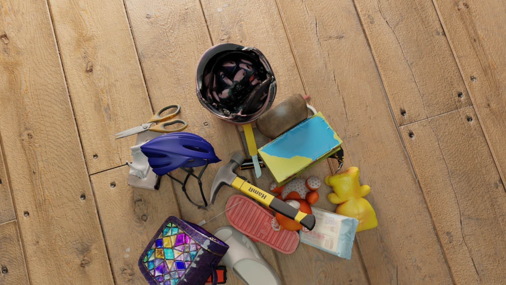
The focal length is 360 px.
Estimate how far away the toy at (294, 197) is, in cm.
105.3
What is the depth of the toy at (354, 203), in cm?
108.4
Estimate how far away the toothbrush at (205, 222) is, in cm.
107.9
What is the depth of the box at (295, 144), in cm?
105.4
